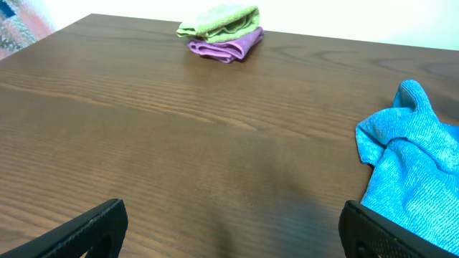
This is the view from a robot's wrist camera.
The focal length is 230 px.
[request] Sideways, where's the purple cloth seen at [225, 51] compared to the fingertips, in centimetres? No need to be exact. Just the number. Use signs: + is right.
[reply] -1
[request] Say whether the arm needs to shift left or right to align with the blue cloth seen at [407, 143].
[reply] right
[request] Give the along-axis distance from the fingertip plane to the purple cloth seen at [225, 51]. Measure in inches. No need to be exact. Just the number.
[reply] 15
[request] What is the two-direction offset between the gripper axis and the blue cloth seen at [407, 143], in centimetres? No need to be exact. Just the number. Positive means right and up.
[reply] (20, -6)
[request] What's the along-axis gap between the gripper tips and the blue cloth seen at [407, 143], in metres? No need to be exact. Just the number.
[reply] 0.15
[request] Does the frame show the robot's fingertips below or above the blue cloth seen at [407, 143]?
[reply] below
